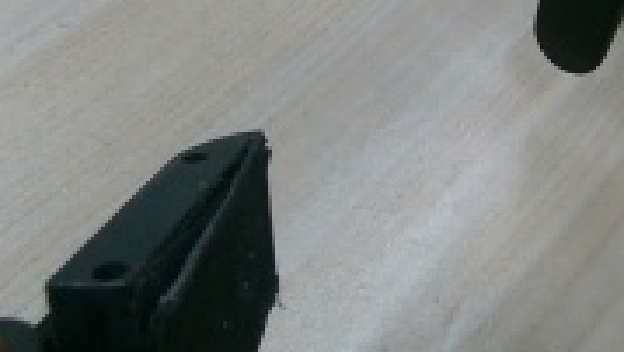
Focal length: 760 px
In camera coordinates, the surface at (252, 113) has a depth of 16.6 centimeters.
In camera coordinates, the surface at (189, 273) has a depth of 7.5 centimeters.
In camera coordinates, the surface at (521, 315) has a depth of 13.6 centimeters.
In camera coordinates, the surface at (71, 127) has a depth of 17.0 centimeters.
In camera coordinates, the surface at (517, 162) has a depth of 15.3 centimeters.
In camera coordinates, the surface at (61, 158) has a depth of 16.6 centimeters.
